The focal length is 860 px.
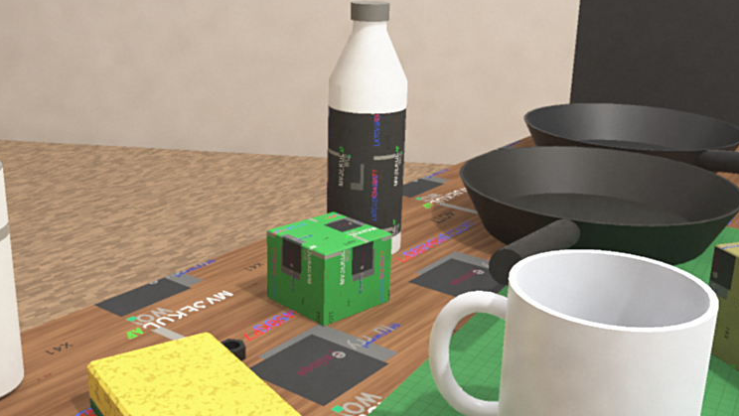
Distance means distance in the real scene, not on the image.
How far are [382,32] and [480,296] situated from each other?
304mm

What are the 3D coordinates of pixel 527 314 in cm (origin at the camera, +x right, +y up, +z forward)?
(6.9, -4.7, 38.1)

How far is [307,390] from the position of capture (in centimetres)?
49.6

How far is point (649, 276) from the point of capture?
1.416ft

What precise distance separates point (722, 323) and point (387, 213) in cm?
26.0

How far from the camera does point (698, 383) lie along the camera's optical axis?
1.244 feet

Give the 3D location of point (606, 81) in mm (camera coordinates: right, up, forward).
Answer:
(324, 173, 1188)

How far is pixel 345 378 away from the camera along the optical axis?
1.676ft

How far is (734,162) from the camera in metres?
0.845

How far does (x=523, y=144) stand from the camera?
107.1cm

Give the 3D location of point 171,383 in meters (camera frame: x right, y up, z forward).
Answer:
(-0.103, -0.091, 0.445)

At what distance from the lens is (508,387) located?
0.404 m

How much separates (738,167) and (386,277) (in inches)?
16.72

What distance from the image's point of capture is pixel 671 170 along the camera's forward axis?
2.722ft

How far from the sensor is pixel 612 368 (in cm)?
36.2
